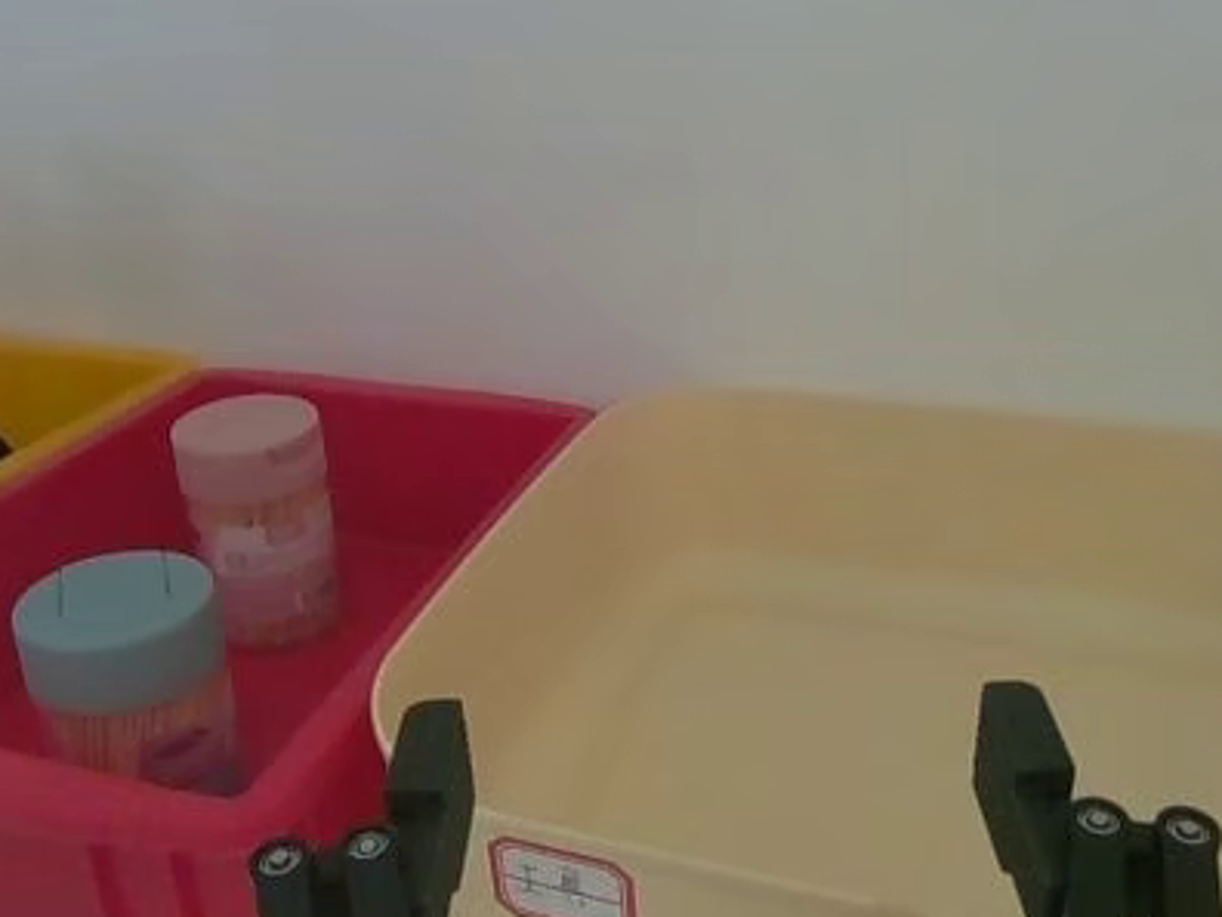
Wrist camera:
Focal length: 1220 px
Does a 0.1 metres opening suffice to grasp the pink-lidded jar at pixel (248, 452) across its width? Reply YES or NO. YES.
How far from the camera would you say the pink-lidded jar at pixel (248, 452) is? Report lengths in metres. About 0.40 metres from the camera.
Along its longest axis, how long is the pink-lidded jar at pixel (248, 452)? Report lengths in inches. My estimate is 4 inches.
